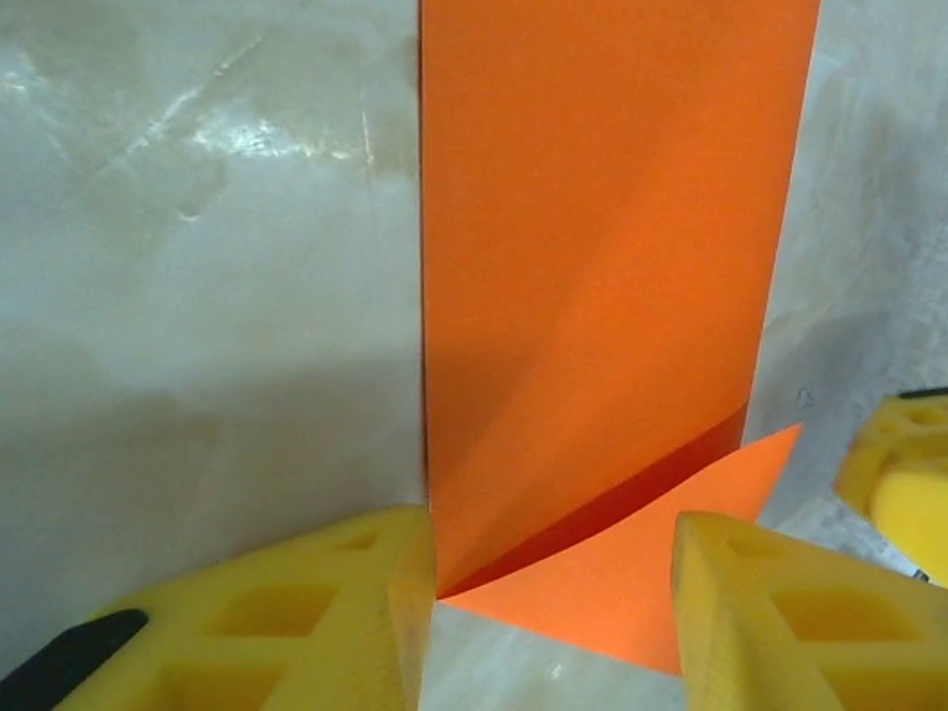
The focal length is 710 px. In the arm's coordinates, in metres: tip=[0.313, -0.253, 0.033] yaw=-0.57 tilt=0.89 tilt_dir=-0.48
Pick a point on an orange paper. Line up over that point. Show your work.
Orange paper: at (618, 33)
Going straight down, the gripper lands at: (460, 489)
Gap right in the image ≈ 0.033 m
Gap up in the image ≈ 0.063 m
Image right, in the arm's axes = (cos(yaw), sin(yaw)) = (cos(-0.57), sin(-0.57)) = (0.842, -0.540)
Image up, in the arm's axes = (-sin(yaw), cos(yaw)) = (0.540, 0.842)
Move = gap right × image right + gap up × image up = 0.033 × (0.842, -0.540) + 0.063 × (0.540, 0.842) = (0.062, 0.035) m
New position = tip + move = (0.313, -0.253) + (0.062, 0.035) = (0.375, -0.218) m
Distance to move = √(0.062² + 0.035²) = 0.071 m
Lined up already (within 0.02 m)? 0.071 ≥ 0.02, so no
